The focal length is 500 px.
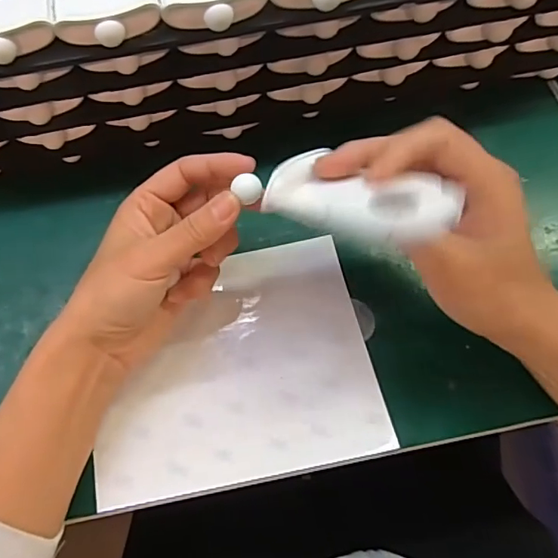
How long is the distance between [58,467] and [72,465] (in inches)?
0.40

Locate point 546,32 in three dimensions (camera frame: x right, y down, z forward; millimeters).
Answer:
(178, -168, 352)

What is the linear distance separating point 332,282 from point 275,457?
0.113m

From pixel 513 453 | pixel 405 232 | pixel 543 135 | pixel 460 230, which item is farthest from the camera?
pixel 513 453

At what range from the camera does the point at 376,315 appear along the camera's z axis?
0.337 m

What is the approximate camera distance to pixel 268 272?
0.335m

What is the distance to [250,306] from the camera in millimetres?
328

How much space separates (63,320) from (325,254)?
0.172 m

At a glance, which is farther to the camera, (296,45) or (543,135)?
(543,135)

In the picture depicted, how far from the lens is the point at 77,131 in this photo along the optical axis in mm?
332

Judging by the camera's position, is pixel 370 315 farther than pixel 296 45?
Yes

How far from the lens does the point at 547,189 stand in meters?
0.383

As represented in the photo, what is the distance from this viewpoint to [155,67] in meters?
0.286

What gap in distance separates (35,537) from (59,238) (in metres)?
0.187

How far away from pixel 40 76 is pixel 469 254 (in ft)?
0.834

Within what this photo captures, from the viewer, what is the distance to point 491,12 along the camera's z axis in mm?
314

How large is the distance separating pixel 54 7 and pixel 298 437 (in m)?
0.280

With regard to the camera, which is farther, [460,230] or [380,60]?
[380,60]

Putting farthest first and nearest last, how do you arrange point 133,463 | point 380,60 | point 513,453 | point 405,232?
point 513,453 > point 380,60 > point 133,463 > point 405,232

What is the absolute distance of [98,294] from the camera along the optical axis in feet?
0.818

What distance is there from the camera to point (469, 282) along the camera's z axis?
0.251 metres

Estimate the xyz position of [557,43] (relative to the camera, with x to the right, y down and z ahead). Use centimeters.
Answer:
(19.2, -16.7, 36.7)

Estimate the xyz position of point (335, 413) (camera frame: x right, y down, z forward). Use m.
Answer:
(0.031, 0.077, 0.310)
